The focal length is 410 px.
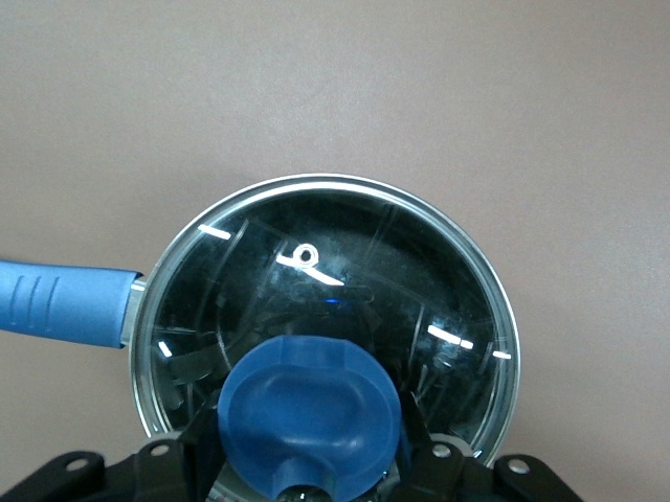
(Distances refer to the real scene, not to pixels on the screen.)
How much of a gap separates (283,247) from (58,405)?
226 mm

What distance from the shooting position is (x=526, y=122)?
249mm

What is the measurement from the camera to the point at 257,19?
0.816 ft

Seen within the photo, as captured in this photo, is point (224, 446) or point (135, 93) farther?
point (135, 93)

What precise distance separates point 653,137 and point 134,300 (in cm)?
30.7

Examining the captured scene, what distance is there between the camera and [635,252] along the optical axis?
0.835 feet

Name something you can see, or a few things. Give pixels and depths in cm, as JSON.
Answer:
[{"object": "blue knob", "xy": [312, 424], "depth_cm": 13.1}]

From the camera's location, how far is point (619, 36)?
0.243m

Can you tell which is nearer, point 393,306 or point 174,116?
point 393,306

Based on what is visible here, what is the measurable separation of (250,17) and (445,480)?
264 millimetres

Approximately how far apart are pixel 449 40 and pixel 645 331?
0.730 ft

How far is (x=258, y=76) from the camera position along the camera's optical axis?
0.252 m

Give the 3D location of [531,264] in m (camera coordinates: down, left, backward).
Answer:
(0.005, -0.123, -0.257)

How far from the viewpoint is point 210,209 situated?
0.170 metres

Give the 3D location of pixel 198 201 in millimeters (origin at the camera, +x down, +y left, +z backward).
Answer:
(-35, 90, -260)

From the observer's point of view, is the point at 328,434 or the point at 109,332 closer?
the point at 328,434

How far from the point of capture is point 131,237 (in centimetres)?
26.3

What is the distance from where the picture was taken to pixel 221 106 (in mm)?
254
